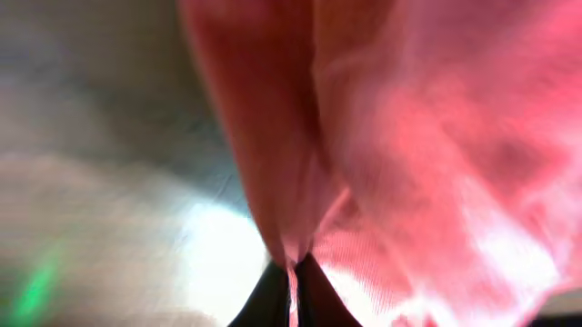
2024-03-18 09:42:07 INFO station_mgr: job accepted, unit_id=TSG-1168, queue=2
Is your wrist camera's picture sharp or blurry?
It is quite blurry, with soft edges throughout.
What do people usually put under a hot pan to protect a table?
A trivet or heatproof mat
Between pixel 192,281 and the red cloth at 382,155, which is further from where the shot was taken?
Pixel 192,281.
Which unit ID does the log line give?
TSG-1168
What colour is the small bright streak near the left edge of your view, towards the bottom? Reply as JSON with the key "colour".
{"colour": "green"}
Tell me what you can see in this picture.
A blurry close-up of pinkish-red, fabric-like material hanging in folds beside a greyish surface with a bright glare, with dark tips at the bottom edge.
